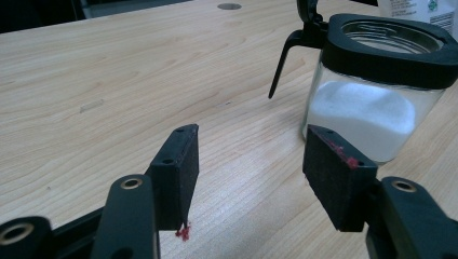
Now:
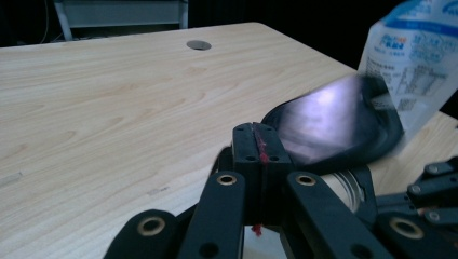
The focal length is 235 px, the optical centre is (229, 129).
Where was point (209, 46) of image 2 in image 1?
[239, 7]
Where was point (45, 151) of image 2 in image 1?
[117, 85]
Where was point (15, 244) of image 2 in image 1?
[114, 142]
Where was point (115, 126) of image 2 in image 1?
[171, 66]
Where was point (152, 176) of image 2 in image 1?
[215, 95]
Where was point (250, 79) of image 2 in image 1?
[285, 25]
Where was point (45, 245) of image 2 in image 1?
[138, 142]
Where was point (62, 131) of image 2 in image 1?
[126, 72]
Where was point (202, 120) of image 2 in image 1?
[249, 56]
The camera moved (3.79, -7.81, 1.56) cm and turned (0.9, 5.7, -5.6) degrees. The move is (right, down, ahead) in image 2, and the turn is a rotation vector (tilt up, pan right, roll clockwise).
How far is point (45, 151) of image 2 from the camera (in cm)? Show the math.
In image 1: (117, 85)
Lens distortion: small
Without the rotation = (117, 85) rotated by (-0.9, -5.7, 5.6) degrees = (92, 74)
Parallax in y = 74 − 151 = -77 px
Pixels from centre = 74 − 129 = -55 px
Depth = (focal length × move down − pixels from centre × move ahead) ÷ parallax = (235 × (-7.81) − (-55) × 1.56) ÷ (-77) = (-1835.35 − (-85.8)) ÷ (-77) = -1749.55 ÷ (-77) = 22.7 cm
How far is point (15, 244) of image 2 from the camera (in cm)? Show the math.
In image 1: (114, 142)
Lens distortion: small
Without the rotation = (114, 142) rotated by (-0.9, -5.7, 5.6) degrees = (82, 133)
Parallax in y = 133 − 244 = -111 px
Pixels from centre = 133 − 129 = 4 px
Depth = (focal length × move down − pixels from centre × move ahead) ÷ parallax = (235 × (-7.81) − 4 × 1.56) ÷ (-111) = (-1835.35 − 6.24) ÷ (-111) = -1841.59 ÷ (-111) = 16.6 cm
